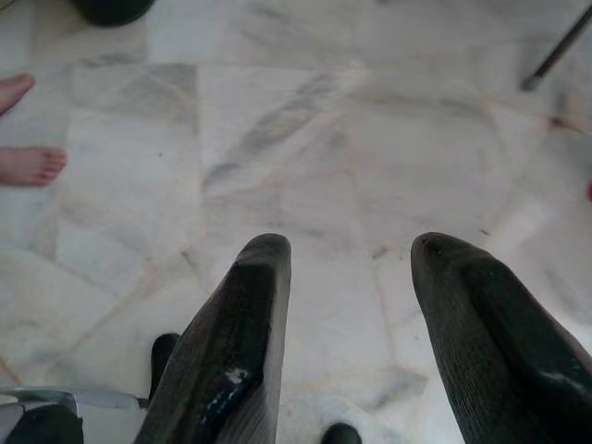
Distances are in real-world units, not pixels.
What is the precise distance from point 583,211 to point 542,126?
0.202 meters

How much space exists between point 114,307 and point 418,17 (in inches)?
36.45

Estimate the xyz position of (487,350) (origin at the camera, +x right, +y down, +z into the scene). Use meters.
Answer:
(0.032, 0.022, 0.061)

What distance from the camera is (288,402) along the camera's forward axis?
2.090 ft

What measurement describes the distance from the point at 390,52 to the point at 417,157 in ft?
0.861

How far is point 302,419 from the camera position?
2.060 ft

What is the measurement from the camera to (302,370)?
2.139ft

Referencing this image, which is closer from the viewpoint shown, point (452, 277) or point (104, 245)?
point (452, 277)

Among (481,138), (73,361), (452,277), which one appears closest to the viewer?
(452,277)

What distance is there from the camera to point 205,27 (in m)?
0.915

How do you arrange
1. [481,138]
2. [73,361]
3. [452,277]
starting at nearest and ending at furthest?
1. [452,277]
2. [73,361]
3. [481,138]

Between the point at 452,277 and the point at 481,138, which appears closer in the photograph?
the point at 452,277

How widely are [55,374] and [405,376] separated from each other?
2.106 feet

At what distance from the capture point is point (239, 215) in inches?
30.17

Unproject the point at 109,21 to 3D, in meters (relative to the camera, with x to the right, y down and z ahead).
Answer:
(-0.472, -0.497, 0.955)

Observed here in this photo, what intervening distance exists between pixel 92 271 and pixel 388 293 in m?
0.589

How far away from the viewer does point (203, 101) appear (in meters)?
0.863

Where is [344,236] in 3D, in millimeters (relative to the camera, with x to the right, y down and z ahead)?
(97, 39, 732)

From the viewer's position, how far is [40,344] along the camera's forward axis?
2.388 ft

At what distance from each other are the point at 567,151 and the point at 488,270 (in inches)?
37.23

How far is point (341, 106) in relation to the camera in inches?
32.74

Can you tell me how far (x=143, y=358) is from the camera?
2.265ft
